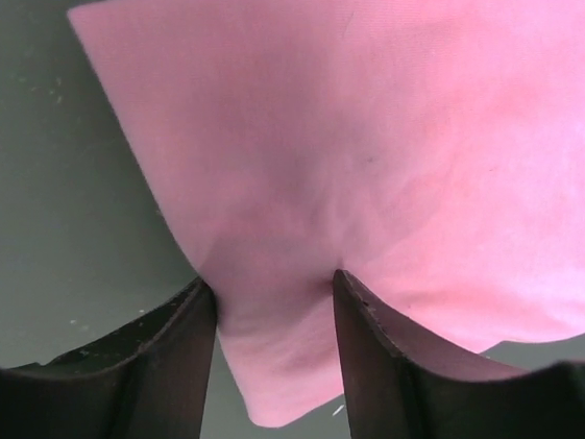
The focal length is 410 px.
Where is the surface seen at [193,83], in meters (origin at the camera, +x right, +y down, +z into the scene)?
(-0.024, -0.033, 0.099)

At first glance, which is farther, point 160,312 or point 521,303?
point 521,303

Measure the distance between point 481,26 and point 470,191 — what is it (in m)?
0.056

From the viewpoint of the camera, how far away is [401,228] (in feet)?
0.485

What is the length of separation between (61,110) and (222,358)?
0.111m

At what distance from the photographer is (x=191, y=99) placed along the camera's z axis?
3.96 inches

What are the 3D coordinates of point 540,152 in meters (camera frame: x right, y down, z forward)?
(0.091, -0.024, 0.150)

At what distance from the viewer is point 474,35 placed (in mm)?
124

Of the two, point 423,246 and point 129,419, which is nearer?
point 129,419

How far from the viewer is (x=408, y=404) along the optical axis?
6.4 centimetres

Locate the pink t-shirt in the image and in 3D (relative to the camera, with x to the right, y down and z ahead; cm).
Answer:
(369, 126), at (2.4, -2.9, 12.6)

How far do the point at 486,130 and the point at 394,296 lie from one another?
0.069 metres

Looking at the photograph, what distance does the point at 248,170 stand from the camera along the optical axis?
0.115 metres

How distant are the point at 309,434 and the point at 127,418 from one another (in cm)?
17.6

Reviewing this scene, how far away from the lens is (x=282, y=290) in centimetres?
13.3

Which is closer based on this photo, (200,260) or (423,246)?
(200,260)

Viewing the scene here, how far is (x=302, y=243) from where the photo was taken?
0.130 metres

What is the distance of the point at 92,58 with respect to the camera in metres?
0.091
